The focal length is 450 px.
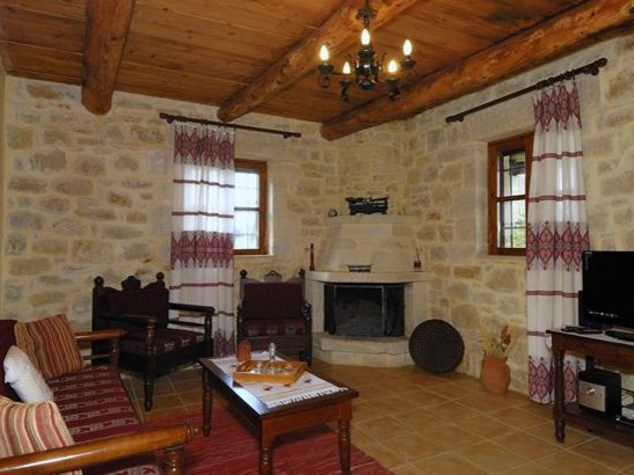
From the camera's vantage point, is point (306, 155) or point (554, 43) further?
point (306, 155)

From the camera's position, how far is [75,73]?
3.91 meters

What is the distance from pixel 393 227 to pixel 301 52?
2357mm

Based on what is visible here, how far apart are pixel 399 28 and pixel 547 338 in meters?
2.55

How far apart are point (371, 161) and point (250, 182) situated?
56.1 inches

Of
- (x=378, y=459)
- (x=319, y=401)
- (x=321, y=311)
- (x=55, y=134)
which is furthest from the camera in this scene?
(x=321, y=311)

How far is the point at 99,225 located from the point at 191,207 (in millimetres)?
862

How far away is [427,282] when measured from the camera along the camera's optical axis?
15.8 ft

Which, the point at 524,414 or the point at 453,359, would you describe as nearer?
the point at 524,414

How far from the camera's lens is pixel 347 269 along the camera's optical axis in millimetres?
4880

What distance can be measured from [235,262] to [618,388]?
3544 millimetres

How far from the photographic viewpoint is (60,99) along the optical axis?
4101 mm

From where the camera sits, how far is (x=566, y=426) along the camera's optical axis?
309 cm

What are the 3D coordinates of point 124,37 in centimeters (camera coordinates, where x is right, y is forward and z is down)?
(-123, 286, -128)

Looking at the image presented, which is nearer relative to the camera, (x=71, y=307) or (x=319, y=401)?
(x=319, y=401)

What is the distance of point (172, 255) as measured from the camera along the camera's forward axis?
439cm

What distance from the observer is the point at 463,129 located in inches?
172

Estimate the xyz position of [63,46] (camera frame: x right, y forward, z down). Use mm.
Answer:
(-1921, 3397, -1444)

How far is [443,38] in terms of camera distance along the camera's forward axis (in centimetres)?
326

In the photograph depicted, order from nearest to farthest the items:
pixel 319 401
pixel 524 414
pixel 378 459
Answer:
pixel 319 401, pixel 378 459, pixel 524 414

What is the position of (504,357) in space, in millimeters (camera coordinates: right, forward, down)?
(1615, 3819, 1031)

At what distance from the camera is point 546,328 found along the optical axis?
341cm

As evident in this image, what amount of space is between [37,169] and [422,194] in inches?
149
